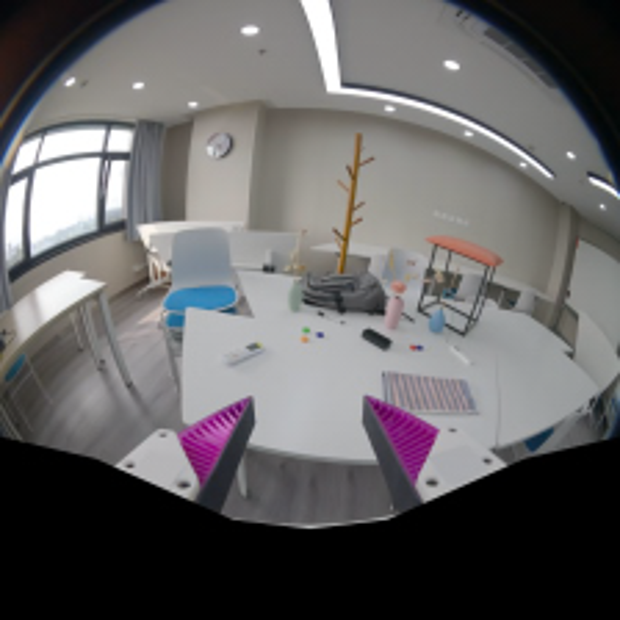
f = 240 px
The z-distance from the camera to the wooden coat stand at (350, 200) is 1.57 meters.
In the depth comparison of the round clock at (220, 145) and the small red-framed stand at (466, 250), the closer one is the small red-framed stand.
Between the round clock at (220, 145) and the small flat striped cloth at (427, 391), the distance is 3.19 meters.
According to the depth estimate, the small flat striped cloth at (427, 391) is 0.72 meters from the camera.
